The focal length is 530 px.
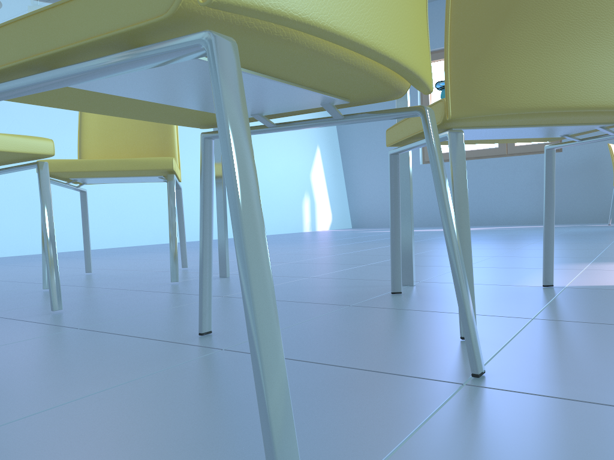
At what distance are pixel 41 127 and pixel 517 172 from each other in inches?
173

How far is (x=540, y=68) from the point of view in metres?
0.80

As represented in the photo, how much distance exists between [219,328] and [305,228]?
16.0ft

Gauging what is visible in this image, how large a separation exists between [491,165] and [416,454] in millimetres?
5607

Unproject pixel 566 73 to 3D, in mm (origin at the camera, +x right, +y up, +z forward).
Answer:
(391, 236, 802)

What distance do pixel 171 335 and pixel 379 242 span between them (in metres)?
2.48

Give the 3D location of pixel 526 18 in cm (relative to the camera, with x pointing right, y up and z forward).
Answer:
(33, 32, 80)

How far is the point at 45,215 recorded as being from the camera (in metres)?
1.15

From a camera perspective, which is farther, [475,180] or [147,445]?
[475,180]

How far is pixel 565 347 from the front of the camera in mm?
718

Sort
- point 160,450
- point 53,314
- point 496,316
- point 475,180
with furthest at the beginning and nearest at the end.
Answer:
point 475,180, point 53,314, point 496,316, point 160,450

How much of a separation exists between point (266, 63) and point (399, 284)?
0.83 meters

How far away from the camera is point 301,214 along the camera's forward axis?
18.9ft

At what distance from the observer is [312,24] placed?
0.40m

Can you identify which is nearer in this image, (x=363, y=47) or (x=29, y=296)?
(x=363, y=47)

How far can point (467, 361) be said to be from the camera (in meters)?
0.67

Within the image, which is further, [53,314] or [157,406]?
[53,314]

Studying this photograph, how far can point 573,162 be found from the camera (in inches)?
205

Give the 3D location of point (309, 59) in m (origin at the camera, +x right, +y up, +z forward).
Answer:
(0.00, 0.15, 0.47)

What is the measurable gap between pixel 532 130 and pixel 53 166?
1.27 metres

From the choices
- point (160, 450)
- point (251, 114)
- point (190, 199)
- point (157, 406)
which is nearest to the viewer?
point (160, 450)

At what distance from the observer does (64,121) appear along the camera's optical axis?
3617 millimetres

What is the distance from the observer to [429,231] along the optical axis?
470cm
